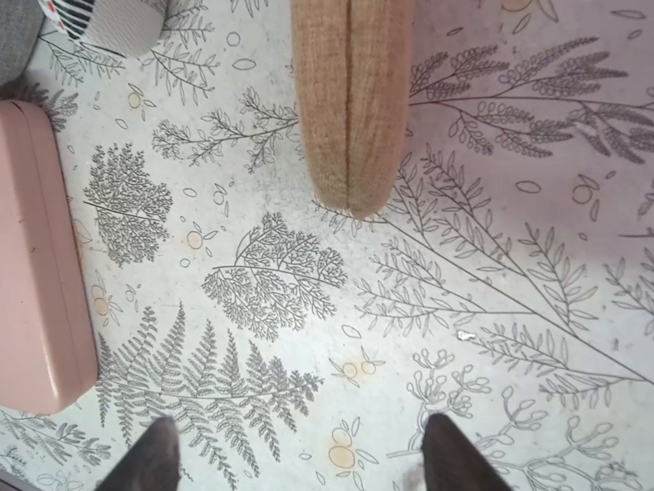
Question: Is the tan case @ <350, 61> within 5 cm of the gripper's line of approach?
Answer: No.

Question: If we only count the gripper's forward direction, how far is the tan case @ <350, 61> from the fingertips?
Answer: About 4.9 cm.

